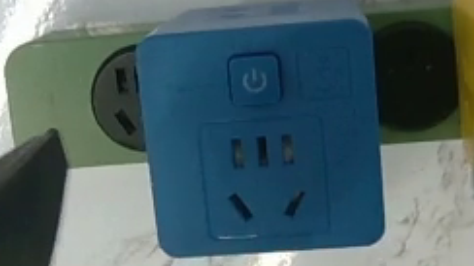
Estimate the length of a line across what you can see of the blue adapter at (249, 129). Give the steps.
True size: about 6.0 cm
Edge pixels: (143, 137), (380, 120)
Size in the image = sqrt((380 - 143)^2 + (137 - 120)^2) = 238 px
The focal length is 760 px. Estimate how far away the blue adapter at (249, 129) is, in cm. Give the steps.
Depth = focal length * true size / size in the image = 760 * 6.0 / 238 = 19.2 cm
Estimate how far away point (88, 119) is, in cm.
26.0
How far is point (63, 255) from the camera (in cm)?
29.9
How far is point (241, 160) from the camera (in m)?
0.196
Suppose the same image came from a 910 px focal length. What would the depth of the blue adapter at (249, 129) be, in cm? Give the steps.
Depth = focal length * true size / size in the image = 910 * 6.0 / 238 = 22.9 cm
